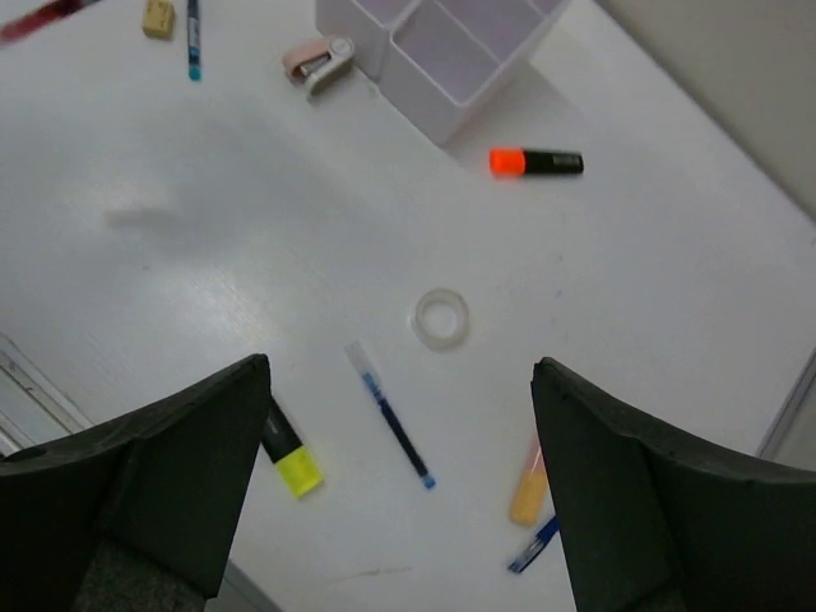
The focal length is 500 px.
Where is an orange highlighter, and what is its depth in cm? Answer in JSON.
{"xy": [531, 490], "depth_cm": 43.8}
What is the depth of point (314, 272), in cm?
44.8
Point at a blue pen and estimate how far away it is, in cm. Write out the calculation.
Position in the image: (358, 357)
Edges: (351, 344), (429, 488)
Apparent size = √((429 − 351)² + (488 − 344)²) = 164 px
True size ≈ 14.2 cm
Distance from the camera = focal length × true size / apparent size = 500 × 14.2 / 164 = 43.3 cm
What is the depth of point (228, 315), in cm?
42.3
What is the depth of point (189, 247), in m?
0.43
